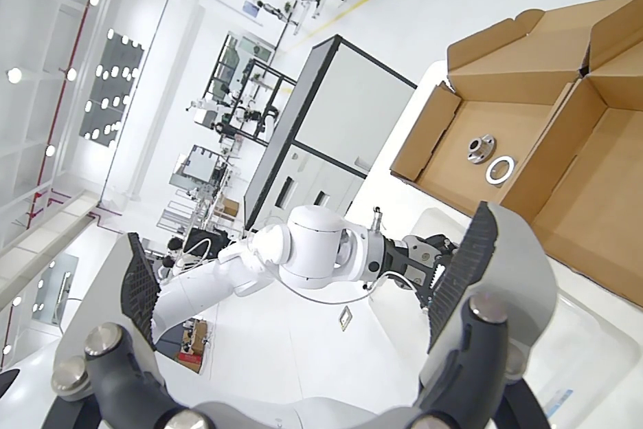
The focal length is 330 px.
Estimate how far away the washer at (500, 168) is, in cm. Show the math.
Physical size ≈ 5.2 cm
Edge pixels: (488, 181), (512, 157)
Apparent size = √((512 − 488)² + (181 − 157)²) = 34 px
Distance from the camera = focal length × physical size / apparent size = 330 × 5.2 / 34 = 50.5 cm
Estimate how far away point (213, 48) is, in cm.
554.3
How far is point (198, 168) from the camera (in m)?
4.405
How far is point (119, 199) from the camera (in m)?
5.876
